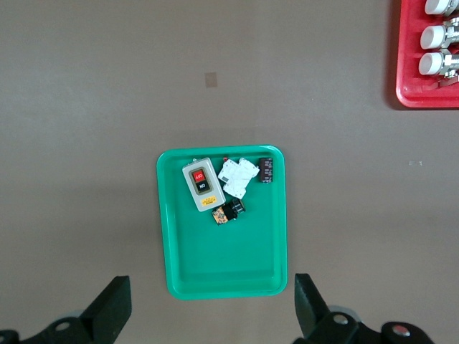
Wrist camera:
[request] Say the plain red tray at pixel [414, 92] is blown rightward. Does it drift toward the edge or the middle of the image?
[reply] the edge
[request] If you stood in front of the camera facing into its lens, which hand would be on the side of the plain red tray at pixel [414, 92]: right or left?
[reply] left
